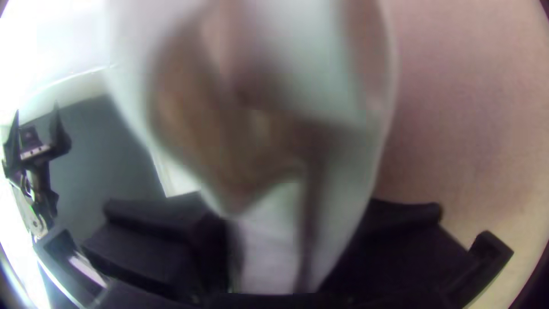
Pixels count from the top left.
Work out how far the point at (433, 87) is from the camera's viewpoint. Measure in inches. 2.5 inches.
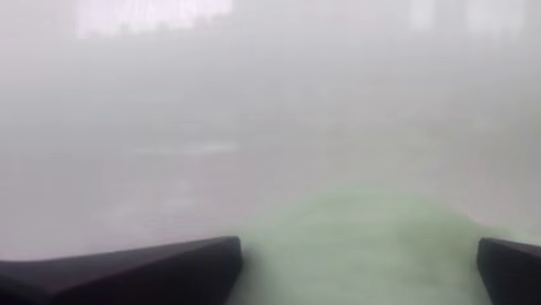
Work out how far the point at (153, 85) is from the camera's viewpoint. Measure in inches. 14.7 inches.
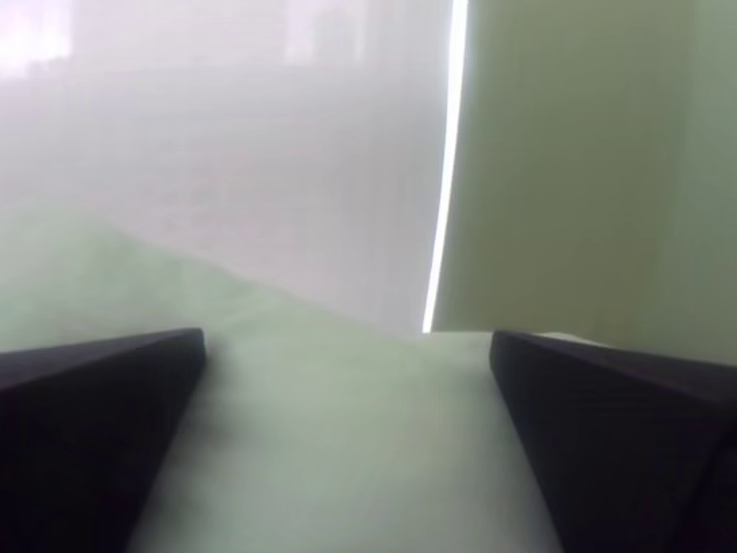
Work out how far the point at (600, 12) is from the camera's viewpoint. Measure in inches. 27.4 inches.
